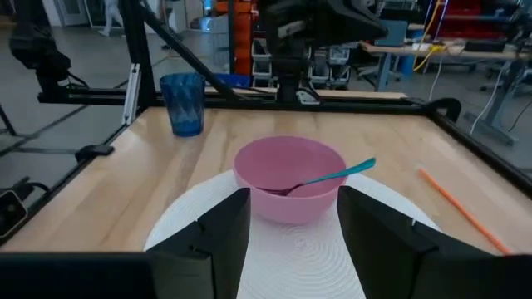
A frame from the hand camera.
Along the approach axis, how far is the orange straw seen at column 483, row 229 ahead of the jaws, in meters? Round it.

0.20 m

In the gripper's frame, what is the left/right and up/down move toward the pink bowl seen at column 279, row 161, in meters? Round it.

right: 0.01 m and down: 0.11 m

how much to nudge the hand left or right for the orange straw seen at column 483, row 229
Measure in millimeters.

right: 276 mm

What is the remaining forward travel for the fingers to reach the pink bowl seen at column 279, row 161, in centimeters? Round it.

29 cm

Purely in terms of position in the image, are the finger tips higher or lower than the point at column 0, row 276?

higher

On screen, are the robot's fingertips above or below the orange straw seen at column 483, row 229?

above

